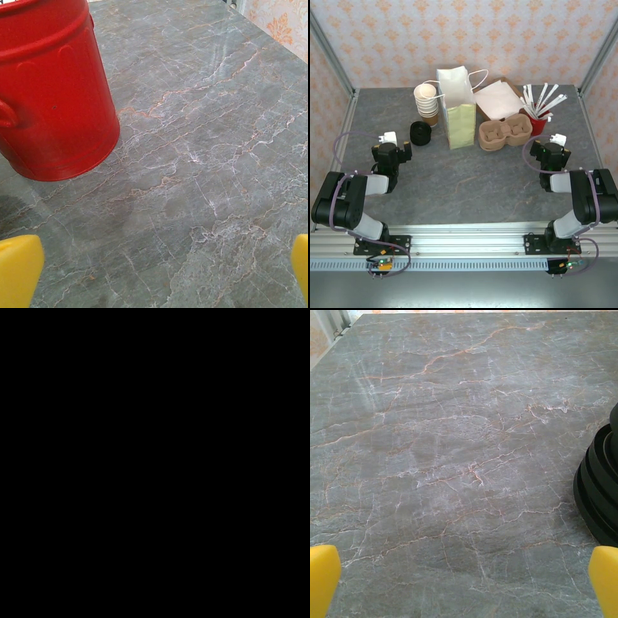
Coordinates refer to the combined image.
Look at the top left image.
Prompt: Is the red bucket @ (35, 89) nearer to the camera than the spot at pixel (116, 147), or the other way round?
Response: the red bucket @ (35, 89)

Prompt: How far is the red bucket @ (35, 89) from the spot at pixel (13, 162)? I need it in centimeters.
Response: 7.3 cm

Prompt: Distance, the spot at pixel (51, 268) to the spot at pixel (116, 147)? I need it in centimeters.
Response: 9.4 cm

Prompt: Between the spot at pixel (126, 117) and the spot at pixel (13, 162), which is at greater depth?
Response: the spot at pixel (126, 117)

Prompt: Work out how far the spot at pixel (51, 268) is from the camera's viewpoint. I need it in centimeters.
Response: 14.8 cm

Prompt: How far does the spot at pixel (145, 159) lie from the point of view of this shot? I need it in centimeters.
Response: 19.3 cm

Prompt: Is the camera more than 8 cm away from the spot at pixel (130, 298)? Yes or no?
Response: yes

